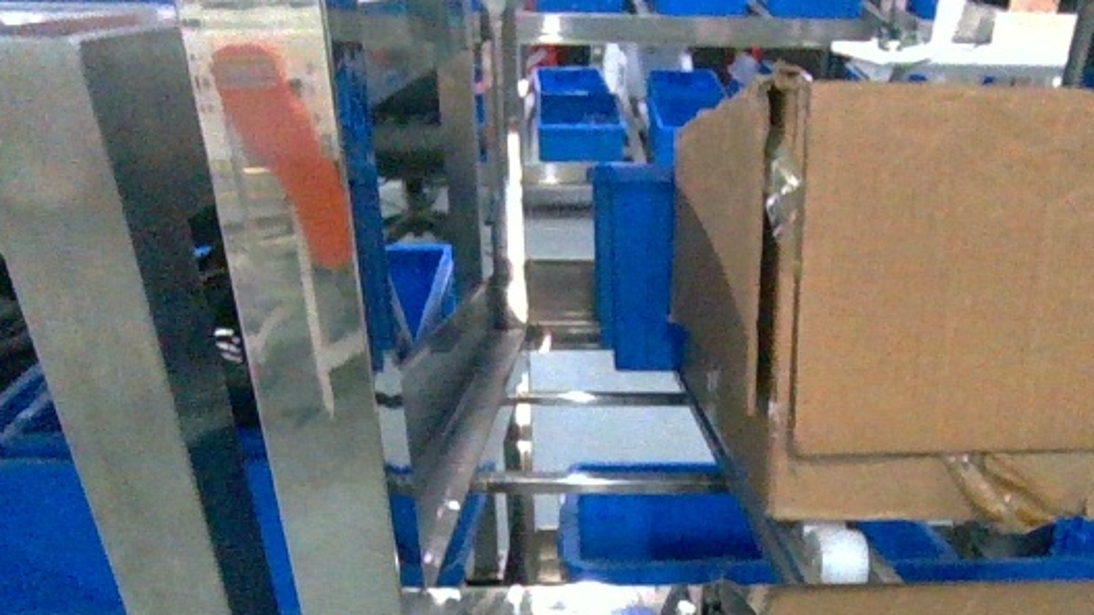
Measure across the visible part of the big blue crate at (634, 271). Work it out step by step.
True size: about 18.5 cm
Edges: (632, 163), (636, 368)
Apparent size = sqrt((636 - 632)^2 + (368 - 163)^2) = 205 px
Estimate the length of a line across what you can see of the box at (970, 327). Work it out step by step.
True size: about 18.2 cm
Edges: (970, 88), (970, 516)
Apparent size = 516 - 88 = 428 px
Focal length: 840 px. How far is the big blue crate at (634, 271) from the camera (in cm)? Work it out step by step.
Distance = focal length * true size / apparent size = 840 * 18.5 / 205 = 75.8 cm
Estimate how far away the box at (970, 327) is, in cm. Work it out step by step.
Distance = focal length * true size / apparent size = 840 * 18.2 / 428 = 35.7 cm
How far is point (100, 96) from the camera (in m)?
0.213
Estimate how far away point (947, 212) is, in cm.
33.6
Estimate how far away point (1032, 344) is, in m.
0.353
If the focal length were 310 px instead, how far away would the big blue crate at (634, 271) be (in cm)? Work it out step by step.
Distance = focal length * true size / apparent size = 310 * 18.5 / 205 = 28.0 cm
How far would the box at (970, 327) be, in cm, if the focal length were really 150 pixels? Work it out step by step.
Distance = focal length * true size / apparent size = 150 * 18.2 / 428 = 6.4 cm
